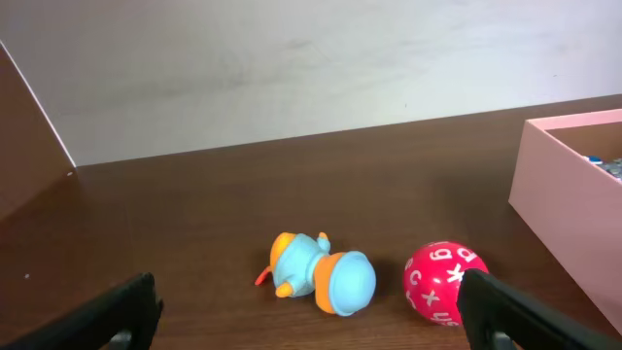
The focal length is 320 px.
After turning the image a quarter turn counterclockwise, would the blue-and-orange duck toy sit below or above the red ball? -> below
Does the red ball lie within pixel columns width / 2 to width? -> yes
